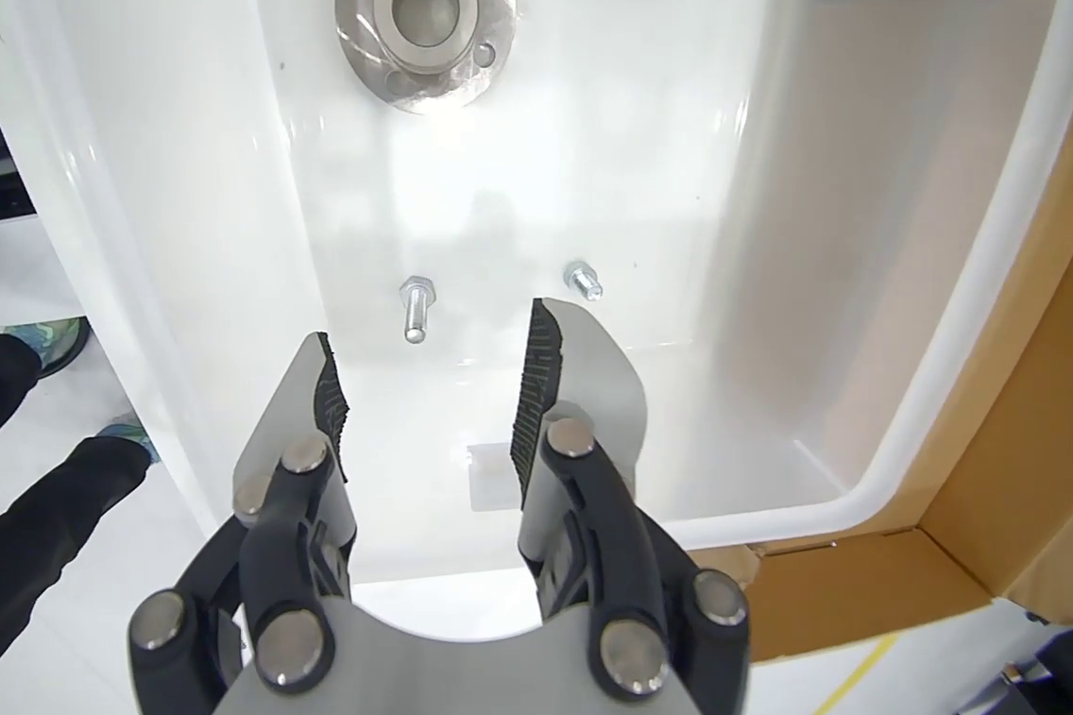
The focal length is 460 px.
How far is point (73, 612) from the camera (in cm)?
134.5
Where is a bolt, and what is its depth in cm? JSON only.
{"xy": [417, 294], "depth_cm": 18.7}
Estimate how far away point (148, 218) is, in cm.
17.2
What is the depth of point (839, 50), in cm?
12.9
